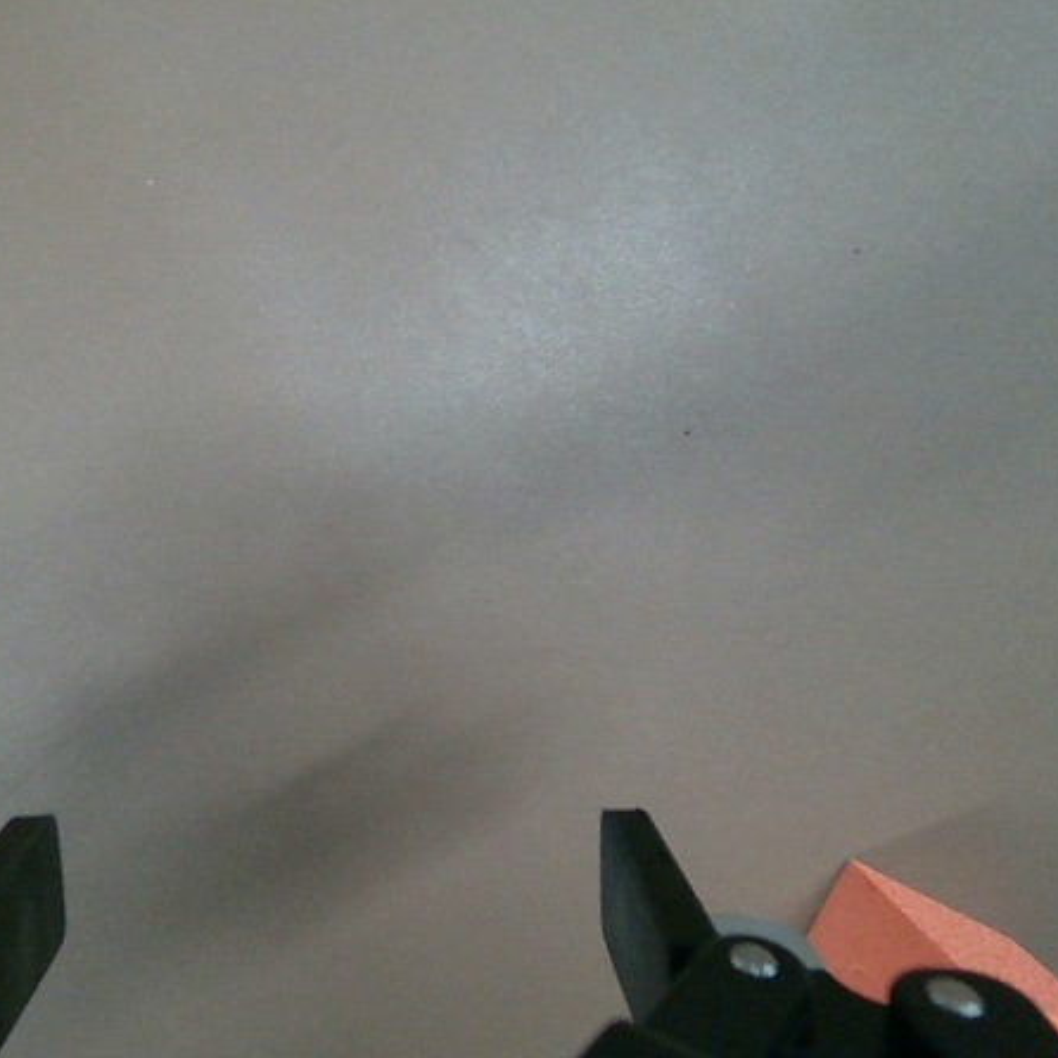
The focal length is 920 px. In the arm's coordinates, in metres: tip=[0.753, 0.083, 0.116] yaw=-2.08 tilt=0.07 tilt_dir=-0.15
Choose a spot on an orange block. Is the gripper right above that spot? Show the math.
Orange block: at (876, 928)
Spot straight below the gripper: (365, 665)
Gap right in the image: about 0.148 m
Gap up in the image: about -0.075 m
Image right, in the arm's axes = (cos(yaw), sin(yaw)) = (cos(-2.08), sin(-2.08)) = (-0.487, -0.873)
Image up, in the arm's axes = (-sin(yaw), cos(yaw)) = (0.873, -0.487)
Move = gap right * image right + gap up * image up = 0.148 * (-0.487, -0.873) + (-0.075) * (0.873, -0.487) = (-0.138, -0.093) m
Goal = tip + move = (0.753, 0.083) + (-0.138, -0.093) = (0.615, -0.010) m
Length of the move = sqrt((-0.138)^2 + (-0.093)^2) = 0.166 m
Lined up (within 0.02 m)? 0.166 >= 0.02, so no
